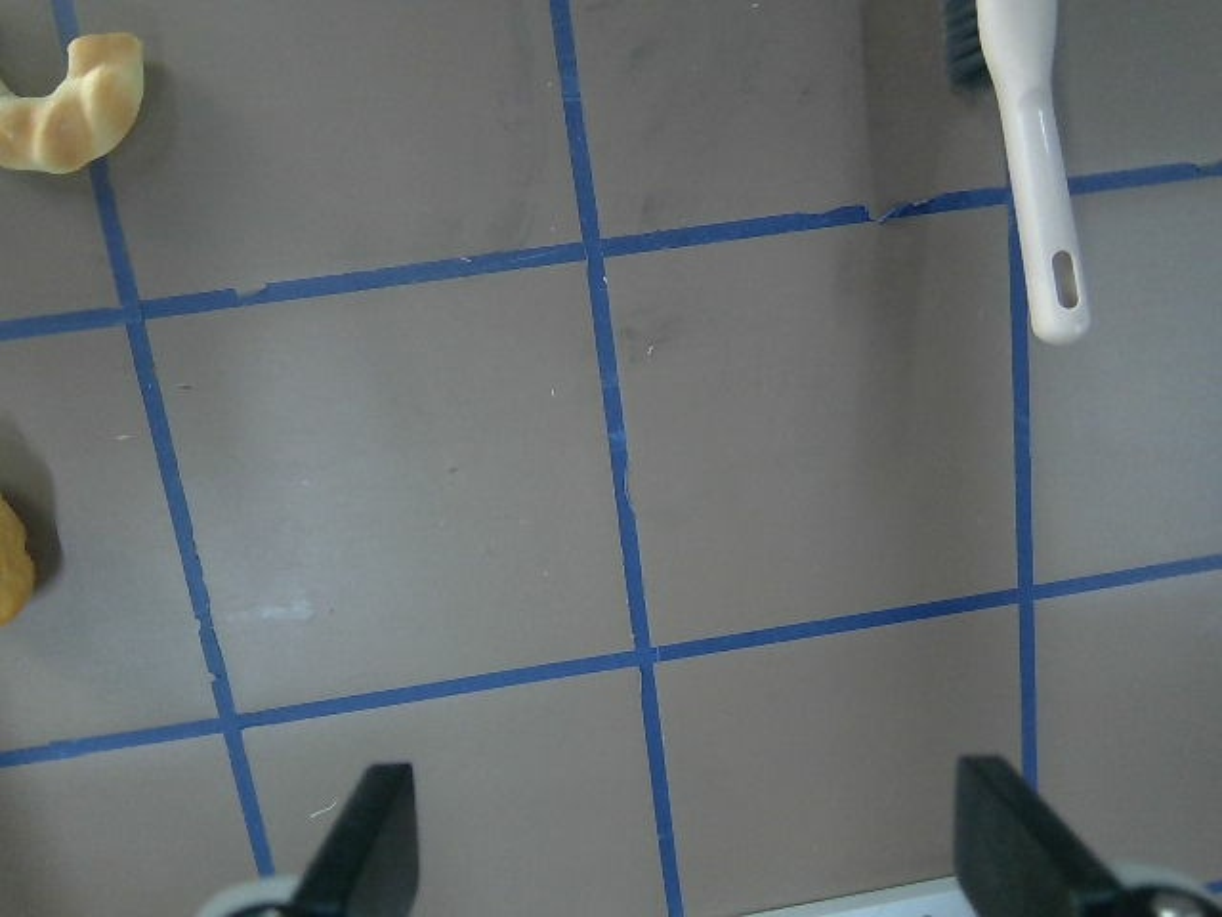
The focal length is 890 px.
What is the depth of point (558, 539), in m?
0.508
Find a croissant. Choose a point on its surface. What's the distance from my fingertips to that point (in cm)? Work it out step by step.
Where the fingertips would meet: pixel (681, 780), depth ≈ 16.0 cm
Croissant: pixel (75, 106), depth ≈ 41.5 cm
Ahead = object depth - fingertip depth = 41.5 - 16.0 = 25.5 cm
Right of the fingertips ≈ -26.6 cm
Down from the fingertips ≈ -22.5 cm
Straight-line distance = sqrt(ahead^2 + right^2 + down^2) = sqrt(25.5^2 + (-26.6)^2 + (-22.5)^2) = 43.2 cm
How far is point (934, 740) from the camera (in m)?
0.559
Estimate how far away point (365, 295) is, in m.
0.470
